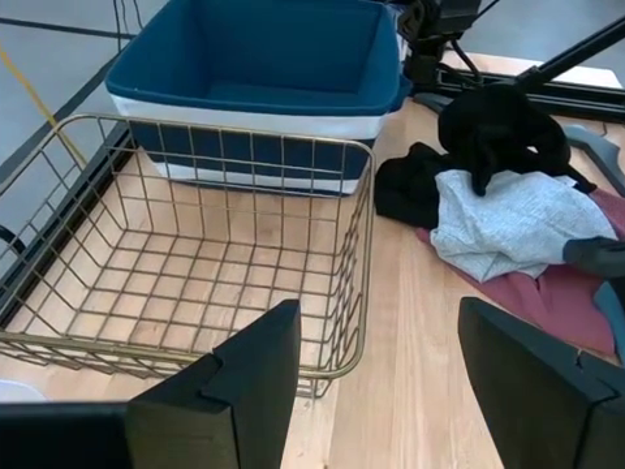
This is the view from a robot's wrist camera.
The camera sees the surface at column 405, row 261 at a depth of 44.1 cm.
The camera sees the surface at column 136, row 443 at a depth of 3.7 cm.
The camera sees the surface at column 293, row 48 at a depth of 60.7 cm.
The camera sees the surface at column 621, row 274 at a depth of 30.8 cm.
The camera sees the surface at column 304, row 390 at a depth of 34.9 cm.
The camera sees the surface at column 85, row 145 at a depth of 186.4 cm.
